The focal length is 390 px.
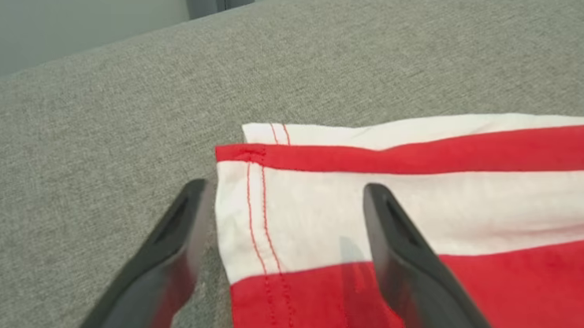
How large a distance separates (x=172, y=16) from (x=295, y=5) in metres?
0.35

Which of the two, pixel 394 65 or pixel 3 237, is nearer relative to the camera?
pixel 3 237

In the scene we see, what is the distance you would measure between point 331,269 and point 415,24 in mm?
134

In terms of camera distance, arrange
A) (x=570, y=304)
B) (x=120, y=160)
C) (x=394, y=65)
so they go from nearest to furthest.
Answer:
(x=570, y=304) → (x=120, y=160) → (x=394, y=65)

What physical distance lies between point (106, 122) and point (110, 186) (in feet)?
0.10

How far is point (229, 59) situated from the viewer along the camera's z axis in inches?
6.67

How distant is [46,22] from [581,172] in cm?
46.8

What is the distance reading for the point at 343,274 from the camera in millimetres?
119

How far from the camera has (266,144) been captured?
145 millimetres

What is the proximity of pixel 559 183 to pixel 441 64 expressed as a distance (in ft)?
0.23

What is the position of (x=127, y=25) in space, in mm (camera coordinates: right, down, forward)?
(-201, -170, 459)

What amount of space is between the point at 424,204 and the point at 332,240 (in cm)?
3.5

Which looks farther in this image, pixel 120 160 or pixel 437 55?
pixel 437 55

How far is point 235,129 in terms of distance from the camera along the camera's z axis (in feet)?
0.49

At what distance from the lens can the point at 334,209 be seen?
0.13m

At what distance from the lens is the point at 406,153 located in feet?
0.48

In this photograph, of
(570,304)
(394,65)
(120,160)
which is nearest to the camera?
(570,304)

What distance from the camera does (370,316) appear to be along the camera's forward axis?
112mm

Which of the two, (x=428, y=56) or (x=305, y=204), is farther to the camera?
(x=428, y=56)

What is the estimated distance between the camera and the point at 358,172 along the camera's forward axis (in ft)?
0.46

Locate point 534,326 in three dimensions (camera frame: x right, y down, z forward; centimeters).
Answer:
(7.1, 4.7, 11.1)

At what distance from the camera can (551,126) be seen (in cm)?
16.0

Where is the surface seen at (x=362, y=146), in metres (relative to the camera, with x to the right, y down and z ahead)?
(0.027, -0.006, 0.147)
